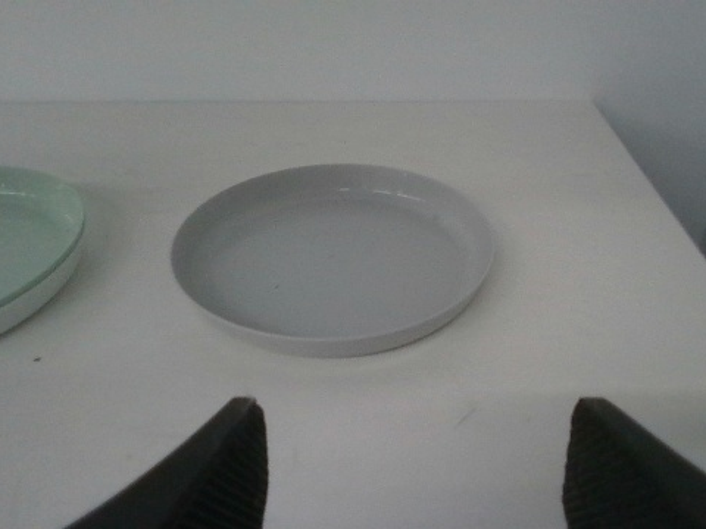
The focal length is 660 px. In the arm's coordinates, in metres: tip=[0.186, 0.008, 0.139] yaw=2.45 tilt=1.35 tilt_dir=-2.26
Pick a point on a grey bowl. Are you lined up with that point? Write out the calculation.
Grey bowl: at (331, 256)
Spot straight below the gripper: below the image
Gap right in the image ≈ -0.043 m
Gap up in the image ≈ 0.263 m
Image right, in the arm's axes = (cos(yaw), sin(yaw)) = (cos(2.45), sin(2.45)) = (-0.770, 0.638)
Image up, in the arm's axes = (-sin(yaw), cos(yaw)) = (-0.638, -0.770)
Move = gap right × image right + gap up × image up = -0.043 × (-0.770, 0.638) + 0.263 × (-0.638, -0.770) = (-0.135, -0.230) m
Goal = tip + move = (0.186, 0.008) + (-0.135, -0.230) = (0.051, -0.222) m
Distance to move = √((-0.135)² + (-0.230)²) = 0.267 m
Lined up (within 0.02 m)? 0.267 ≥ 0.02, so no
